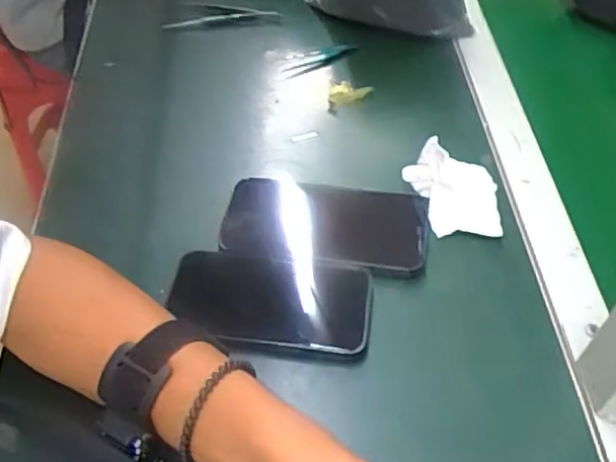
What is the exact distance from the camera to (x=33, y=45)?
3.435 ft

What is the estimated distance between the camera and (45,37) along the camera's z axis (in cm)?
103.2

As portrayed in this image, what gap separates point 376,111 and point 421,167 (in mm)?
104

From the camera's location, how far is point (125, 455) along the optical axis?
0.331 metres

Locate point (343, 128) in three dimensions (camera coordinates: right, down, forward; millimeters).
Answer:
(34, -97, 589)

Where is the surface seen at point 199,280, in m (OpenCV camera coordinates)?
(-0.083, 0.037, 0.474)

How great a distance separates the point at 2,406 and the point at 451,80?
0.463 metres

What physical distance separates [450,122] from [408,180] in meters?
0.084

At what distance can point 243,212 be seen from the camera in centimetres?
51.8

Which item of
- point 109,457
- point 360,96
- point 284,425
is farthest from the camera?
point 360,96

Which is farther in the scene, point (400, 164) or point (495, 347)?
point (400, 164)

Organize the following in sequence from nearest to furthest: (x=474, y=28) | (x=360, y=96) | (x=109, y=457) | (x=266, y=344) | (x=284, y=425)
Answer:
(x=284, y=425), (x=109, y=457), (x=266, y=344), (x=360, y=96), (x=474, y=28)

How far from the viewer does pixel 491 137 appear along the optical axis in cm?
57.5

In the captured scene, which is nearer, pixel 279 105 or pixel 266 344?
pixel 266 344

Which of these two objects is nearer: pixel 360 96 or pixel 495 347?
pixel 495 347

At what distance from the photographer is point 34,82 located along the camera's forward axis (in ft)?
3.605

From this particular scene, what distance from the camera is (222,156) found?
57.5 cm

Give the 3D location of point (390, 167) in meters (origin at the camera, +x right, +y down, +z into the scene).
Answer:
(0.071, -0.054, 0.535)

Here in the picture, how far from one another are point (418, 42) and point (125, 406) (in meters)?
0.481

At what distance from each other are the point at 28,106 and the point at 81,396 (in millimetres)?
922

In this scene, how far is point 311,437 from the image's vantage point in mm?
295

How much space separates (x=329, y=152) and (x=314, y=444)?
1.059 feet

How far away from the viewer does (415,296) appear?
0.470 m
